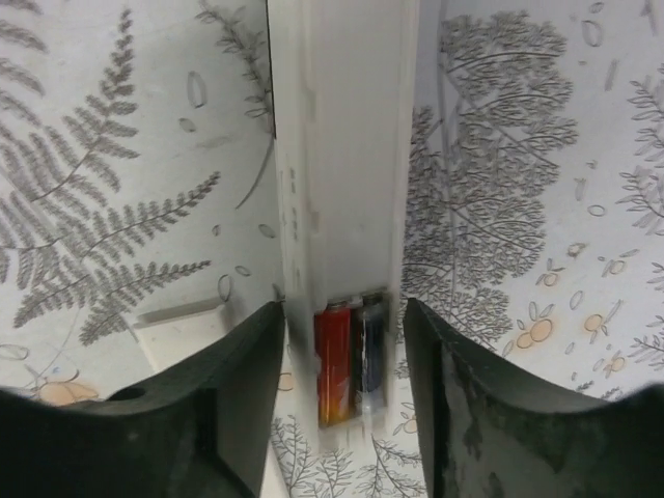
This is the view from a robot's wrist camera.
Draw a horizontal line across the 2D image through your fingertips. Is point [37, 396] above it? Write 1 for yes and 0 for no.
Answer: 0
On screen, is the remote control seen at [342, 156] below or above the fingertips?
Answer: above
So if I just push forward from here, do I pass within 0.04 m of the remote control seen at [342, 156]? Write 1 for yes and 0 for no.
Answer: 0
